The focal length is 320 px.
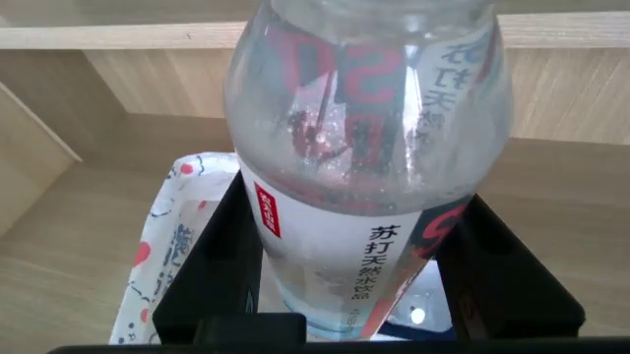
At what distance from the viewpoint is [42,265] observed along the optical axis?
1.565ft

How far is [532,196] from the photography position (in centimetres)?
48.4

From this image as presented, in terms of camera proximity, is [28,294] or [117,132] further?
[117,132]

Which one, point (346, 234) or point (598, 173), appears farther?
point (598, 173)

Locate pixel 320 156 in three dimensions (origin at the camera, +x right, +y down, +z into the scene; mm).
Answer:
(1, -4, 61)

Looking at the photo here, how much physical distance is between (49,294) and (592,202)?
789 mm

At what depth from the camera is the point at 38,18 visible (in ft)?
1.419

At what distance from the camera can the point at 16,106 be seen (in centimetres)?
51.2

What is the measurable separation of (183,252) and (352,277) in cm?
33.8

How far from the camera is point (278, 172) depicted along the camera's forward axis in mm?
65

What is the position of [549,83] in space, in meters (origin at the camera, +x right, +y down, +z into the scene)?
(0.308, -0.121, 0.414)

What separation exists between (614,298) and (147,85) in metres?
0.791

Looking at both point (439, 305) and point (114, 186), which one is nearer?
point (439, 305)

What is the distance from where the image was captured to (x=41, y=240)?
0.510 metres

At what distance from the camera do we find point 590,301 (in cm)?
37.3

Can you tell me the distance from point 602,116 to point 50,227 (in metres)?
0.845

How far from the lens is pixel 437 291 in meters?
0.333

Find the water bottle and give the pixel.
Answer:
[369, 167]
